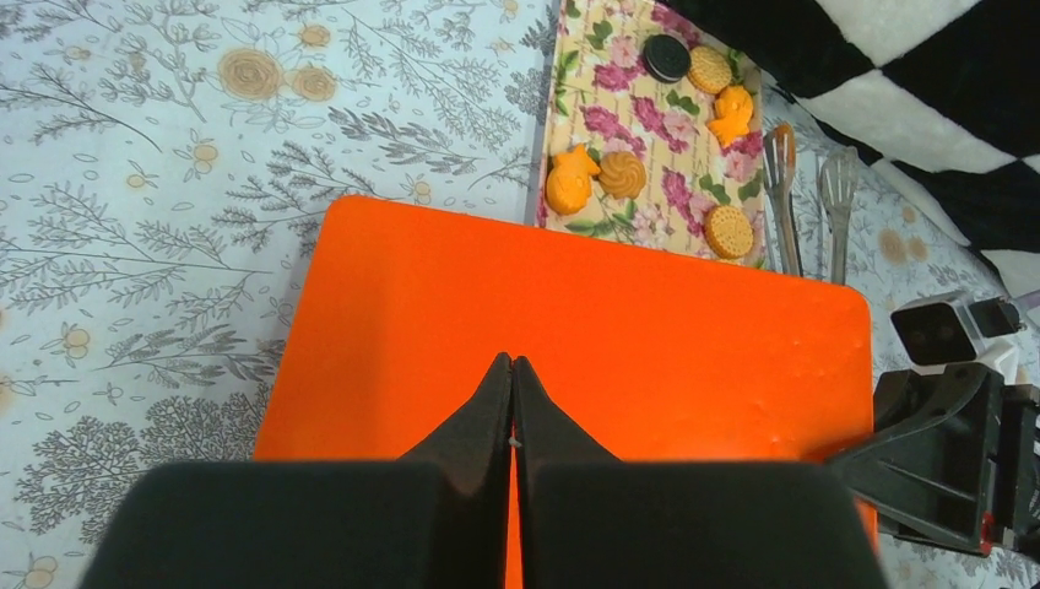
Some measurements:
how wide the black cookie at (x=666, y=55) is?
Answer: 4.7cm.
